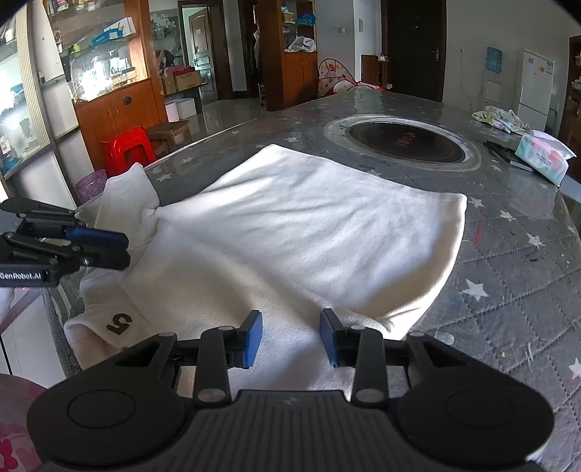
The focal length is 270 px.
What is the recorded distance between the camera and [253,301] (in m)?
0.18

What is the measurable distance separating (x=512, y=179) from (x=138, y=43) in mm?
2457

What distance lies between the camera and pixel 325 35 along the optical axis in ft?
9.43

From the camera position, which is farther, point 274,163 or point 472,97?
point 472,97

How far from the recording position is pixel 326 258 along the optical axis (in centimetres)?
21.6

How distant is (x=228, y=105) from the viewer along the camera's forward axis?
3879 mm

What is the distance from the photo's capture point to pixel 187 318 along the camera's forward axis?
161mm

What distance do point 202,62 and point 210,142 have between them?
4.58 meters

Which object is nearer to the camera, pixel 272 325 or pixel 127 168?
pixel 272 325

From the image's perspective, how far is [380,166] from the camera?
1.157ft

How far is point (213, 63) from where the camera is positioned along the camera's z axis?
12.141 feet

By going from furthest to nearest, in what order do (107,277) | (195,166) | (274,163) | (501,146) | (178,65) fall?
1. (178,65)
2. (501,146)
3. (195,166)
4. (274,163)
5. (107,277)

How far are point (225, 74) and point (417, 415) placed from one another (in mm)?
5017

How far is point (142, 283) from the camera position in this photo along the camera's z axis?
195mm

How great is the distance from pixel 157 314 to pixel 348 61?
3.98m

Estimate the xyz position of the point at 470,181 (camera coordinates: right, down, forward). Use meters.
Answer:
(0.263, -0.101, 0.320)

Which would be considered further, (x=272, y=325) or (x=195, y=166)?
(x=195, y=166)

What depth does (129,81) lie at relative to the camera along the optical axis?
157.4cm

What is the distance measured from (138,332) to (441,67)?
15.389 ft

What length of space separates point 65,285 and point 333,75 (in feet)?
13.13

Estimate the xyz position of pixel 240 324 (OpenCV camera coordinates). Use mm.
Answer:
(-31, 45, 161)

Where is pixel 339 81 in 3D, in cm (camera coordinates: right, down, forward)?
(66.1, -229.8, 308.3)

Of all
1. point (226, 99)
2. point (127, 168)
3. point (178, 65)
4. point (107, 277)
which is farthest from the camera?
point (226, 99)
